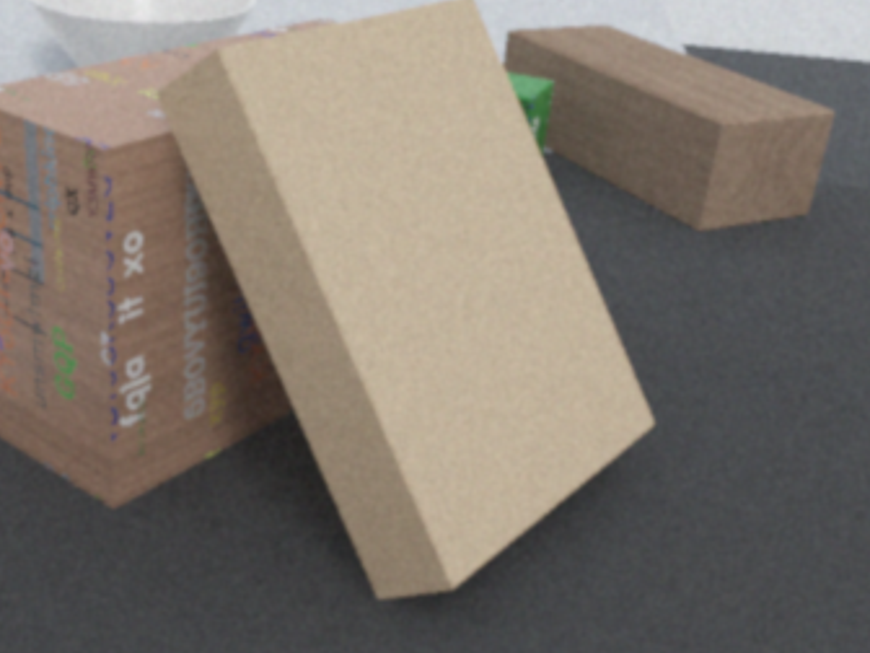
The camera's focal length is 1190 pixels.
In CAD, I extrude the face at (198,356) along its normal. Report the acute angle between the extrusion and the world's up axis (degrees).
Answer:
90
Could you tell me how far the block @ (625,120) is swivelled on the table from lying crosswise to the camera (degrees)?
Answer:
59
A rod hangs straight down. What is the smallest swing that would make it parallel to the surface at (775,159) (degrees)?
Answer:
0
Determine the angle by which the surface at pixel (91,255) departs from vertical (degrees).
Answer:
0
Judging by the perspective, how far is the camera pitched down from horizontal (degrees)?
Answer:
27
